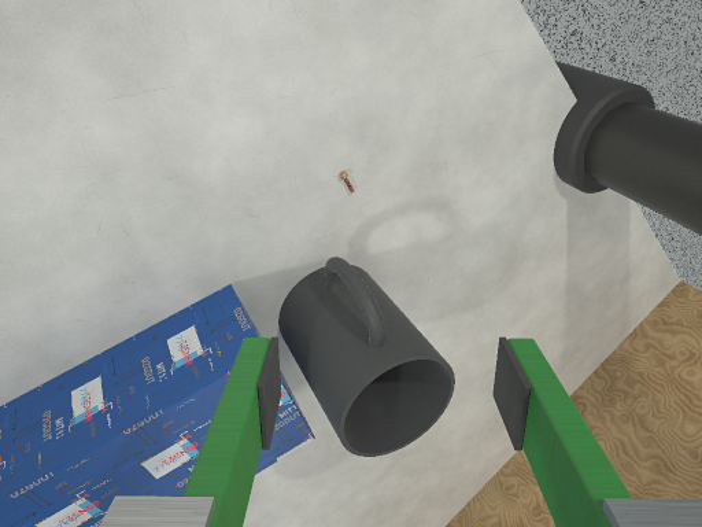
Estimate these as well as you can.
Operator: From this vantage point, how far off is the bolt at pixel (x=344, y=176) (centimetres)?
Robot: 34.7 cm
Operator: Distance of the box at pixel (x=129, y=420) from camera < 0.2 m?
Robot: no
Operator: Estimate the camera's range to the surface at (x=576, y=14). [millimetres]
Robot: 1162 mm
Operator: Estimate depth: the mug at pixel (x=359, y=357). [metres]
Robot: 0.313 m
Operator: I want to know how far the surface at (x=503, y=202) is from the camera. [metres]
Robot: 0.433 m
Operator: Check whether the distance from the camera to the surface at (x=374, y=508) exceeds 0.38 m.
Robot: yes
